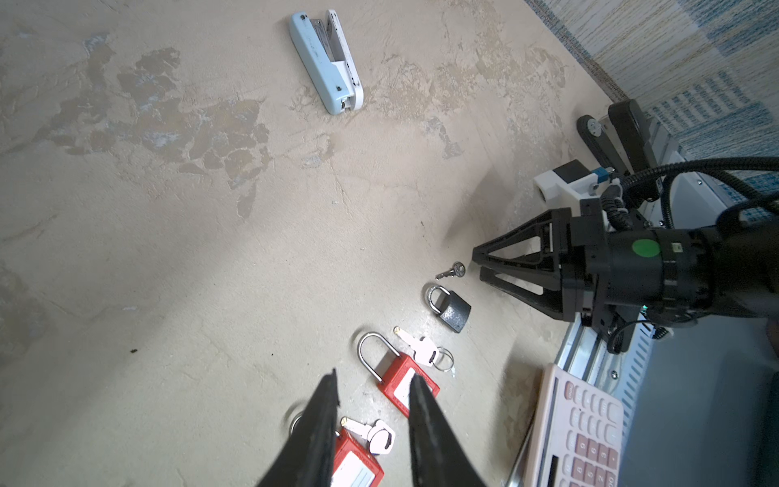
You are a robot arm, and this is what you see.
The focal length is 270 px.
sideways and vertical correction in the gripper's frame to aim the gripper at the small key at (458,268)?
3.9 inches right and 3.3 inches down
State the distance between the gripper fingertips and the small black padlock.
8.5 inches
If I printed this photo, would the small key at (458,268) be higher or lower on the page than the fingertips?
higher
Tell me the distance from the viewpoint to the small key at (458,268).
12.3 inches
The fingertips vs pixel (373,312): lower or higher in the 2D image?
lower
